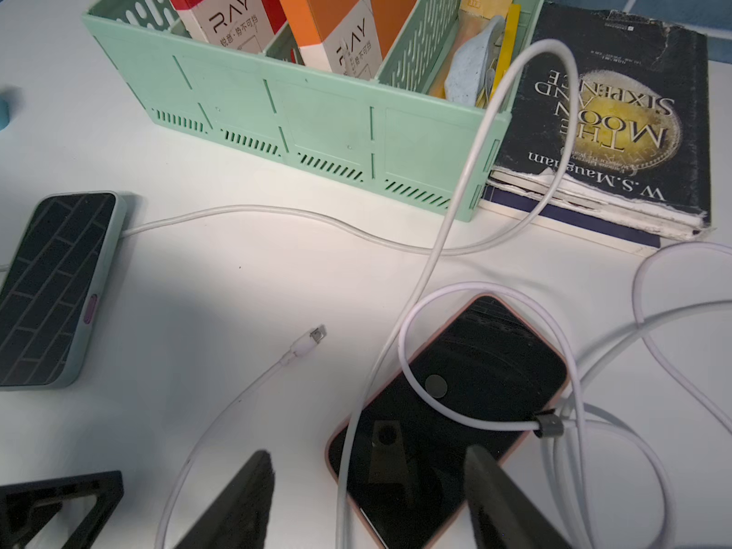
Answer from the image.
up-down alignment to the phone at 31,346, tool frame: 1.7in down
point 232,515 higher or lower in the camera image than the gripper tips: Lower
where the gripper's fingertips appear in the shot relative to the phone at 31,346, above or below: Below
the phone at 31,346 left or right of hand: Left
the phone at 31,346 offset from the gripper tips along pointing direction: 4.3in
